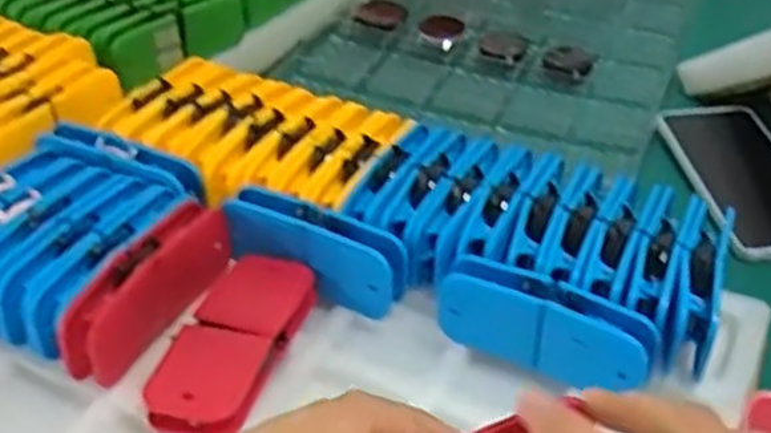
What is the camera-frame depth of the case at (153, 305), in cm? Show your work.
Opposite edges: (221, 211), (67, 371)
True span across the view ≈ 11.6 cm
Span in the image = sqrt((221 - 67)^2 + (371 - 211)^2) = 222 px
Focal length ≈ 900 px
Distance from the camera = focal length * true span / span in the image = 900 * 11.6 / 222 = 47.0 cm
